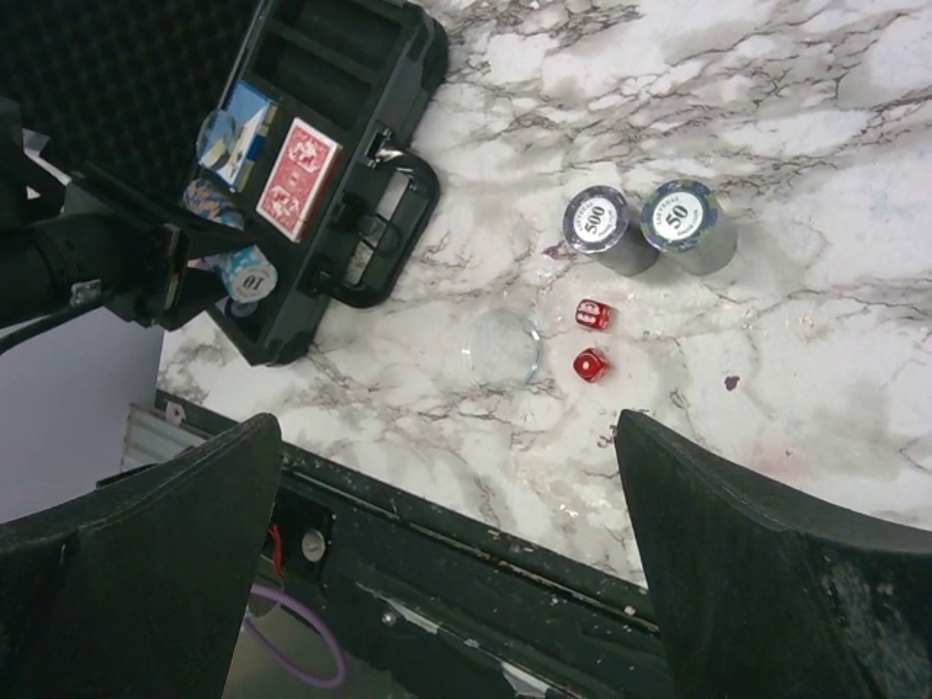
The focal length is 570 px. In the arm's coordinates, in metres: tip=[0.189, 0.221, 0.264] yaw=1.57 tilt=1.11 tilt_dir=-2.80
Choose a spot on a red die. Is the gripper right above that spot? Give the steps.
Red die: pixel (593, 313)
Spot straight below the gripper: (693, 426)
Error right in the image ~ -0.054 m
Error up in the image ~ 0.075 m
Image right, in the arm's axes = (cos(yaw), sin(yaw)) = (cos(1.57), sin(1.57)) = (0.001, 1.000)
Image up, in the arm's axes = (-sin(yaw), cos(yaw)) = (-1.000, 0.001)
Move = error right * image right + error up * image up = -0.054 * (0.001, 1.000) + 0.075 * (-1.000, 0.001) = (-0.075, -0.054) m
New position = tip + move = (0.189, 0.221) + (-0.075, -0.054) = (0.114, 0.167) m
Distance to move = sqrt((-0.075)**2 + (-0.054)**2) = 0.092 m
Lined up (within 0.02 m)? 0.092 >= 0.02, so no
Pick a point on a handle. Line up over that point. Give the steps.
Handle: pixel (415, 207)
Spot straight below the gripper: (693, 426)
Error right in the image ~ -0.200 m
Error up in the image ~ 0.182 m
Image right, in the arm's axes = (cos(yaw), sin(yaw)) = (cos(1.57), sin(1.57)) = (0.001, 1.000)
Image up, in the arm's axes = (-sin(yaw), cos(yaw)) = (-1.000, 0.001)
Move = error right * image right + error up * image up = -0.200 * (0.001, 1.000) + 0.182 * (-1.000, 0.001) = (-0.182, -0.200) m
New position = tip + move = (0.189, 0.221) + (-0.182, -0.200) = (0.007, 0.021) m
Distance to move = sqrt((-0.182)**2 + (-0.200)**2) = 0.270 m
Lined up to begin with (within 0.02 m)? 0.270 >= 0.02, so no
